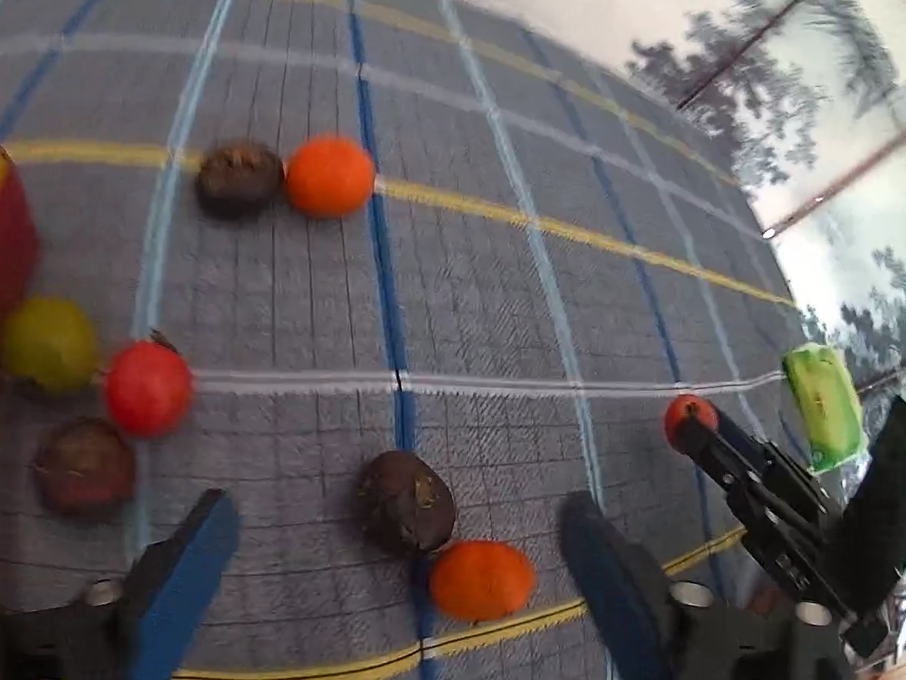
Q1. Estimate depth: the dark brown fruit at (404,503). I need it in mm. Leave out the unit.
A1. 154

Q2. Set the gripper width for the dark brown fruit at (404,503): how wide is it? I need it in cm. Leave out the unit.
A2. 3.9

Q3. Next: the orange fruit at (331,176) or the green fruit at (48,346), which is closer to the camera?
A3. green fruit

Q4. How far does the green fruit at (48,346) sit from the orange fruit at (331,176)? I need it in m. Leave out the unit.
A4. 0.132

